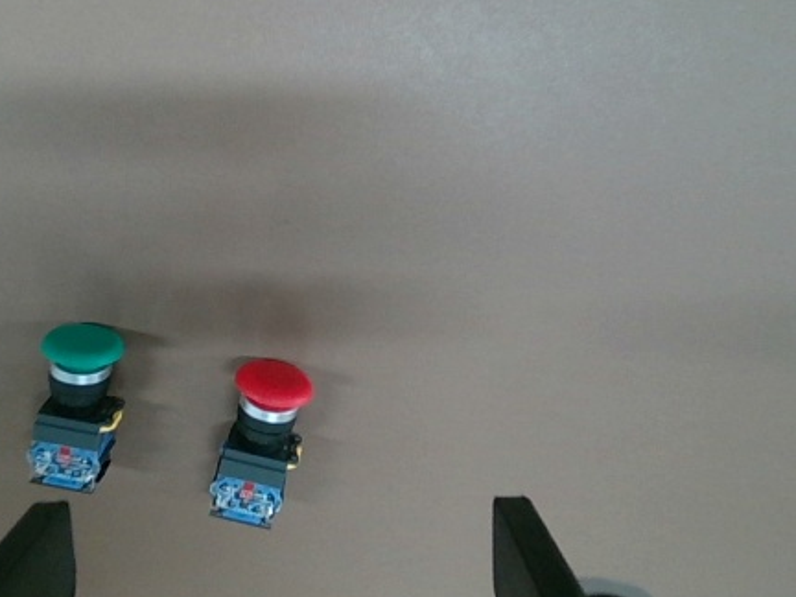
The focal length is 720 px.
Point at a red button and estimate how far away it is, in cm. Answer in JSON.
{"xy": [275, 386], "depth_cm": 34.6}
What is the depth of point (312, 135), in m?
0.339
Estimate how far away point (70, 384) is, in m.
0.342
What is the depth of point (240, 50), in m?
0.330
